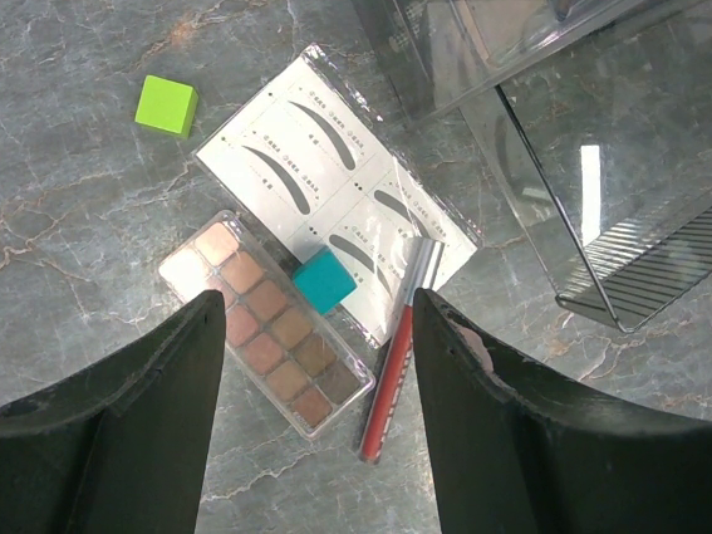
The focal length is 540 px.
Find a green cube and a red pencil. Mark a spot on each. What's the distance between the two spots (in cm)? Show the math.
Green cube: pixel (168, 97), depth ≈ 27.4 cm
Red pencil: pixel (427, 248), depth ≈ 31.4 cm
Difference in the image plane ≈ 15.8 cm
Depth difference = 31.4 − 27.4 = 4.0 cm
Distance = √(difference in the image plane² + depth difference²) = √(15.8² + 4.0²) = 16.3 cm
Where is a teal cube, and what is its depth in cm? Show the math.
Position in the image: (324, 282)
Edge pixels: (308, 262), (340, 300)
Span in pixels = √((340 − 308)² + (300 − 262)²) = 50 px
Physical span ≈ 2.7 cm
Distance from the camera = focal length × physical span ÷ span in pixels = 540 × 2.7 ÷ 50 = 29.2 cm
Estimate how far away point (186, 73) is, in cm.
29.8
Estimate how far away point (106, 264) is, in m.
0.296
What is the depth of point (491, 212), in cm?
32.2
